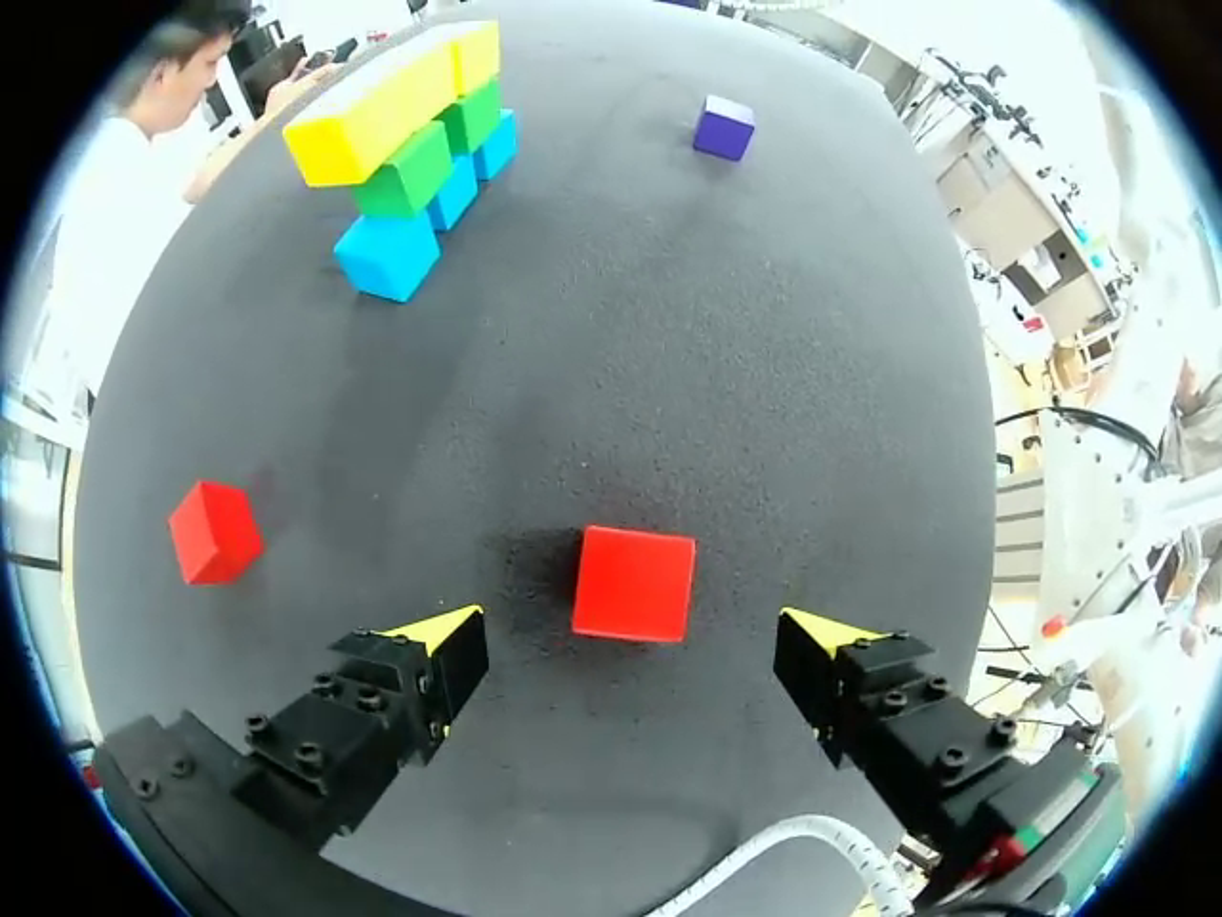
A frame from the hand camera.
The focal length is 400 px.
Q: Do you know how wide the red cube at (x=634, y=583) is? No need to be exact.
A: It's about 31 millimetres across.
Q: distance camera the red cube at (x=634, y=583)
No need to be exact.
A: Maybe 103 millimetres.
